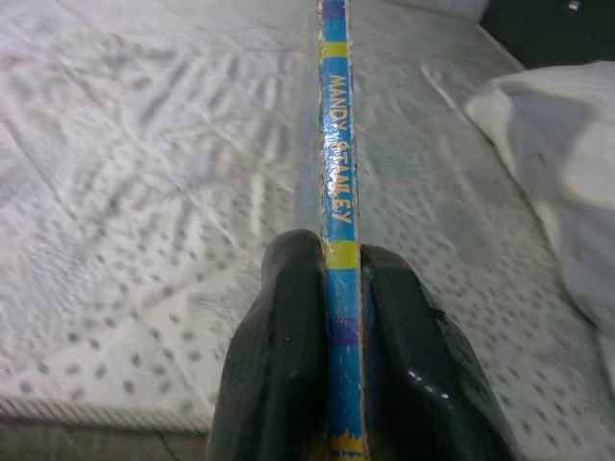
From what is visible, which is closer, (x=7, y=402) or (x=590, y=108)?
(x=7, y=402)

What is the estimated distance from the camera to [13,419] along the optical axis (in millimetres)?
222

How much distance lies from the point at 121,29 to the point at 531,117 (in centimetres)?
63.6

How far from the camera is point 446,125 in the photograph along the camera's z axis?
65.2 cm

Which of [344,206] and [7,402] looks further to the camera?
[7,402]

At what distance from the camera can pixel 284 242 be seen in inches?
3.43

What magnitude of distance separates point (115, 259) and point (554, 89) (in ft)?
1.88

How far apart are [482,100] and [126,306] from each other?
0.63 metres

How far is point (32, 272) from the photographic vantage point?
11.10 inches

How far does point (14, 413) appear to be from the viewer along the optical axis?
0.730 feet

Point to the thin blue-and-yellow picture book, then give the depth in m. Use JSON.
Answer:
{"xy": [336, 221], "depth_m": 0.081}

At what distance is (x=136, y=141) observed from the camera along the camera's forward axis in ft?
1.38

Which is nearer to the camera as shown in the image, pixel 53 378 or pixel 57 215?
pixel 53 378

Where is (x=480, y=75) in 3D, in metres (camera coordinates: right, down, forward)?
(0.389, -0.352, 0.897)

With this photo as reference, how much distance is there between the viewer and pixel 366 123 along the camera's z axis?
1.911 ft

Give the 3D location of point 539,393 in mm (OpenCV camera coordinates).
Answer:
(181, 132, 310)

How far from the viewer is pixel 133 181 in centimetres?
37.4

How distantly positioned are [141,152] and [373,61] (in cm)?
55.2
